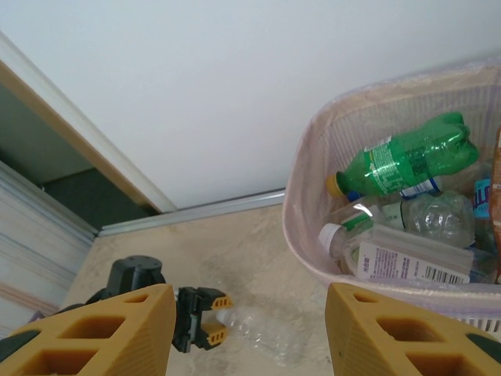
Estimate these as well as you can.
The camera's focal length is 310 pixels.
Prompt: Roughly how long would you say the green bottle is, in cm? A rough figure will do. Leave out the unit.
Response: 16

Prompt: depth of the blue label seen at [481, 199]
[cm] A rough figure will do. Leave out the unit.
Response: 30

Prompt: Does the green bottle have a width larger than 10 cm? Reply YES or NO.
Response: NO

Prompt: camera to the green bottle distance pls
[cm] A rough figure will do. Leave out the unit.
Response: 31

